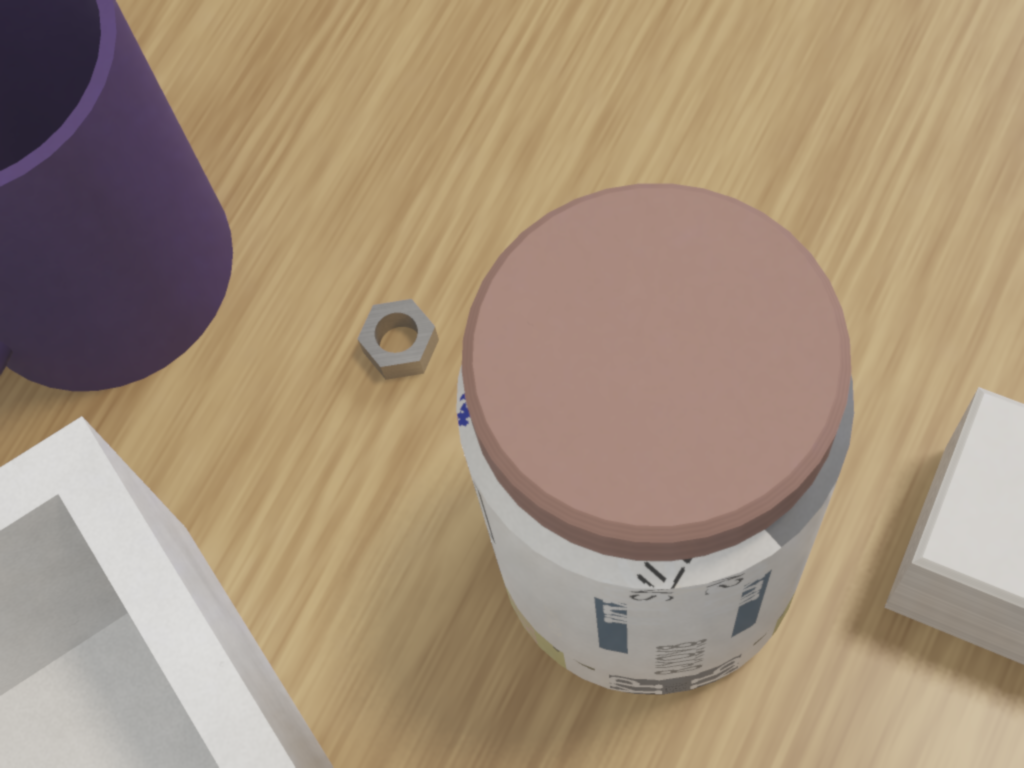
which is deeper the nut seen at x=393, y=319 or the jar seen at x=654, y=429 The nut
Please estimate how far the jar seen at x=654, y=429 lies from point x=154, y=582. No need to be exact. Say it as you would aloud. Ten centimetres
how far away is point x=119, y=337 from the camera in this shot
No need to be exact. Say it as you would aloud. Thirty-six centimetres
